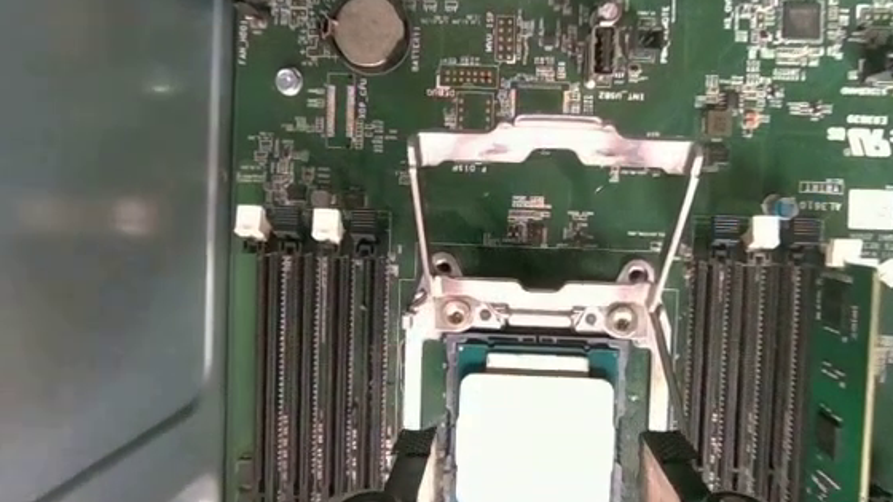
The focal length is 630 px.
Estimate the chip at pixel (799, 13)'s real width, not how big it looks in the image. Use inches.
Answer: The chip at pixel (799, 13): about 0.5 in.
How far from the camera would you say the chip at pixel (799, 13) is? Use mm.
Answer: Its depth is about 181 mm.
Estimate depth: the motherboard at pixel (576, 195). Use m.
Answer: It's about 0.184 m away.
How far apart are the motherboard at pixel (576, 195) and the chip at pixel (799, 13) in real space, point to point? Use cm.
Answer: 8.3 cm
